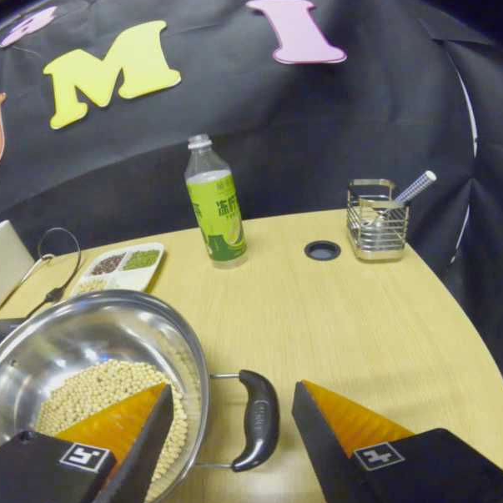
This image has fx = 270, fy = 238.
farther of the pot and the bottle: bottle
gripper opening for the bottle (centimetres): 5.9
the bottle near <211, 185> to the pot near <111, 325> dist (centimetres): 22.3
